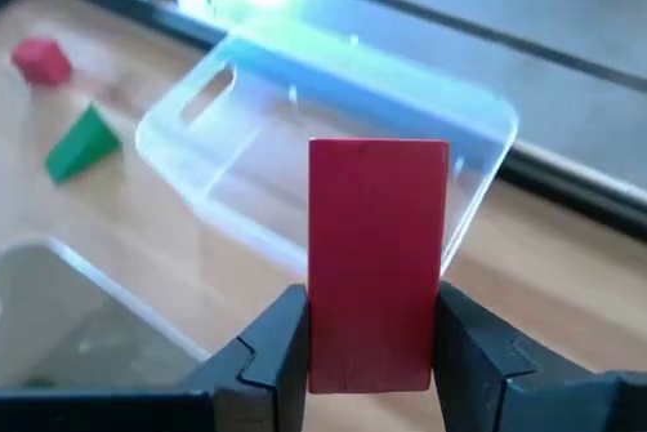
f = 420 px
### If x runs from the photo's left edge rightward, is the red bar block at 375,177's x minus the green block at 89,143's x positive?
yes

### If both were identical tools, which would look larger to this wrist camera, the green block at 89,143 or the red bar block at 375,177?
the red bar block

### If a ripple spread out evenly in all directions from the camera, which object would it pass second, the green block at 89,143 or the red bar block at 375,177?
the green block

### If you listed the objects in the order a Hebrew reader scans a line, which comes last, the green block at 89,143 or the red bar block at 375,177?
the green block

